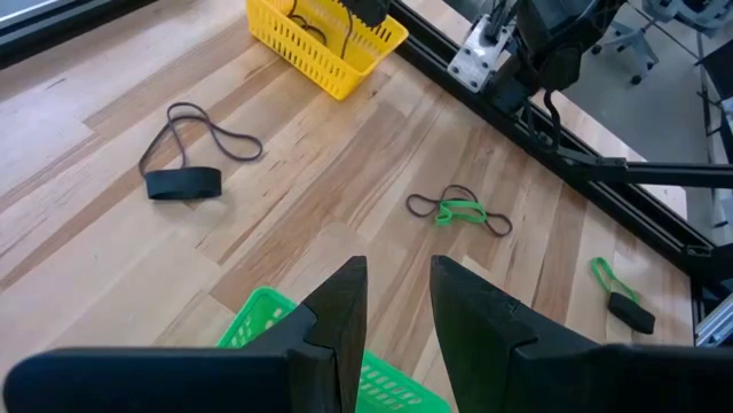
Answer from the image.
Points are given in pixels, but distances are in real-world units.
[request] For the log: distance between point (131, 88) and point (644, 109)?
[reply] 322.4cm
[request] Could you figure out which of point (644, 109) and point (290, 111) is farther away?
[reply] Point (644, 109)
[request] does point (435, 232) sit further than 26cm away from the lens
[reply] Yes
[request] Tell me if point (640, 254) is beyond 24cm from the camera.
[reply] Yes
